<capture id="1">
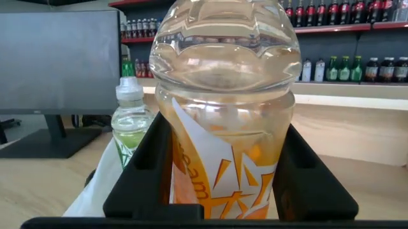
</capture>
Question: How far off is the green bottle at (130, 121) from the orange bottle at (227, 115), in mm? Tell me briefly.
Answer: Estimated: 247 mm.

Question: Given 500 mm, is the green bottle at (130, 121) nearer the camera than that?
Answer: Yes

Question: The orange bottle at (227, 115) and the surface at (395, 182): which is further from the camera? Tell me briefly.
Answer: That would be the surface at (395, 182).

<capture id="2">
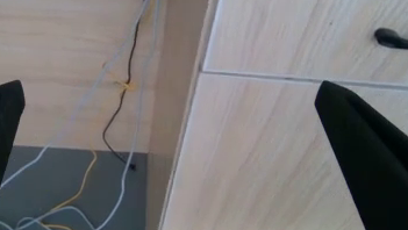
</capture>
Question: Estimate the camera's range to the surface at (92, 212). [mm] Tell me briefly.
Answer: About 1180 mm.

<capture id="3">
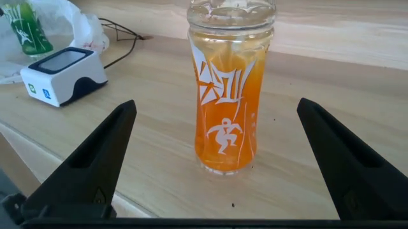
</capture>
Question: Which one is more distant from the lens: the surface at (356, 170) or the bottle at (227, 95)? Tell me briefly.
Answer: The bottle at (227, 95) is the more distant one.

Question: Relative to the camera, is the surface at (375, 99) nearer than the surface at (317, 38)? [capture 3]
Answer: Yes

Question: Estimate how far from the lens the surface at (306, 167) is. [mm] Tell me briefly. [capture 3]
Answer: Depth: 243 mm.

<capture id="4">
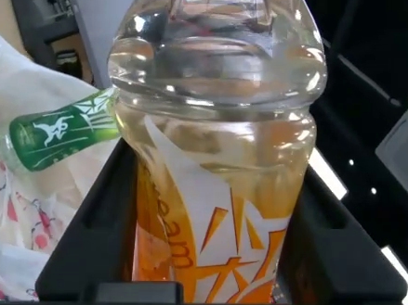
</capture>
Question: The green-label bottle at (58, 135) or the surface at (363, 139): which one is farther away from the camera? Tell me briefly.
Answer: The surface at (363, 139) is more distant.

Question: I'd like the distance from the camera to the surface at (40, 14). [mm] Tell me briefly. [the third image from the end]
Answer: About 925 mm from the camera.

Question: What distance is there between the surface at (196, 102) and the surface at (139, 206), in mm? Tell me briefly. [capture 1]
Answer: I get 42 mm.

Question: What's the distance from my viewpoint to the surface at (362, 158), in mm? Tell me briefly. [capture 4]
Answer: Approximately 3244 mm.

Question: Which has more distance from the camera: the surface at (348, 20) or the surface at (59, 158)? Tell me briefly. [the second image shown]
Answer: My answer is the surface at (59, 158).

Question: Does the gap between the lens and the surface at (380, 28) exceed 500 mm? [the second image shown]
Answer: No

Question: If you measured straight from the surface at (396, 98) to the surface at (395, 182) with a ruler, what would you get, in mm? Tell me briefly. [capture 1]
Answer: The distance is about 172 mm.

